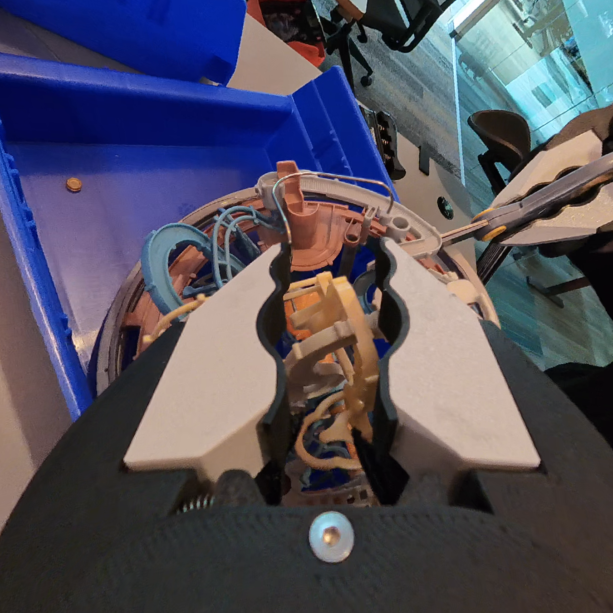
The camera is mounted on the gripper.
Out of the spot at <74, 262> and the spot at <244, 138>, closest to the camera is the spot at <74, 262>.
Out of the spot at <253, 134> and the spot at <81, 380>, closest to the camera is the spot at <81, 380>.
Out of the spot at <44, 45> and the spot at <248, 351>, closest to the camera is the spot at <248, 351>.
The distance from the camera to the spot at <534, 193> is 22.6 cm.
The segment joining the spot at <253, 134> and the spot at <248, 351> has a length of 27.0 cm.
